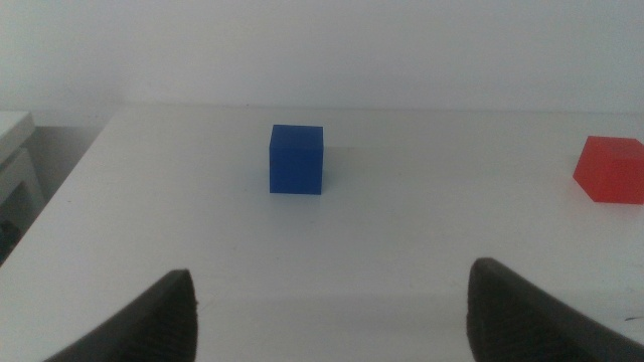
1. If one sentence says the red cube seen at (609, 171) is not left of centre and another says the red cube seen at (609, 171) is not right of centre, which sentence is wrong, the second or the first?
The second
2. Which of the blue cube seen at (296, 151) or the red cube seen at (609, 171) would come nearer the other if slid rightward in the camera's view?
The blue cube
